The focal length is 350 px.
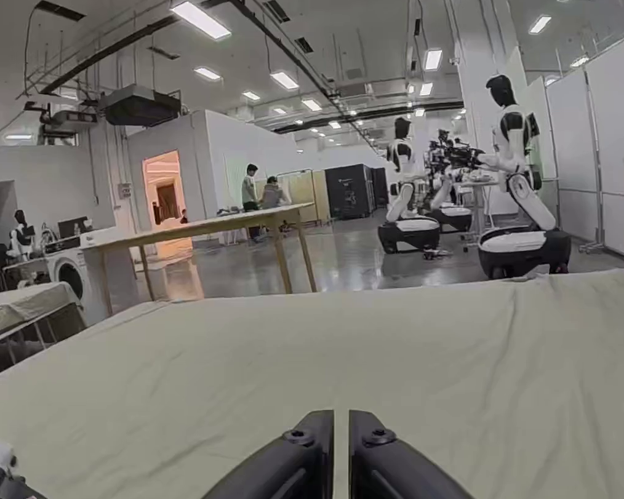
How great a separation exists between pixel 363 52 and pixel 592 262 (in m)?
8.35

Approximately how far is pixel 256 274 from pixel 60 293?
2726mm

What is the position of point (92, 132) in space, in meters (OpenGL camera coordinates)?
(-5.281, 2.827, -7.084)

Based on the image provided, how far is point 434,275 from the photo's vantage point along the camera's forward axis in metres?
2.88

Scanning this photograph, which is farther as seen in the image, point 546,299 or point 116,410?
point 546,299

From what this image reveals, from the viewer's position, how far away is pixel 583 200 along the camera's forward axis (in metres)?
2.84

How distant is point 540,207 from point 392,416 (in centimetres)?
239.9

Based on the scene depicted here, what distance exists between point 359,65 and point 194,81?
4540 millimetres

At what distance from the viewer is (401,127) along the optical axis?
3.84 m

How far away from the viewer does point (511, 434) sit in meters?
0.36

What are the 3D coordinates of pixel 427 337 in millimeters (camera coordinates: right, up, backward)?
(252, -193, -721)

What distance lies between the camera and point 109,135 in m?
7.20

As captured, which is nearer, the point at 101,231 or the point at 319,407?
the point at 319,407

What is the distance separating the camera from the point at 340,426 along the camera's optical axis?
46.1 centimetres

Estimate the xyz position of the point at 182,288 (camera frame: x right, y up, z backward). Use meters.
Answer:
(-1.652, -0.476, -4.243)

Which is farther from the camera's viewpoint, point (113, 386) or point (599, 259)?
point (599, 259)

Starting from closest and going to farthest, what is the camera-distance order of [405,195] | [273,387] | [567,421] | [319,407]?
[567,421]
[319,407]
[273,387]
[405,195]

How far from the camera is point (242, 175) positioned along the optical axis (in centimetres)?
816.3

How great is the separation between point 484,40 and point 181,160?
6.59 meters

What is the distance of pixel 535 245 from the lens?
6.966ft

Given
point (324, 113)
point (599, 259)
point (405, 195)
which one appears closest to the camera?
point (599, 259)

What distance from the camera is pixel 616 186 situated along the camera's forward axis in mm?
2200

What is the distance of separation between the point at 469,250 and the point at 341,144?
5.48 m
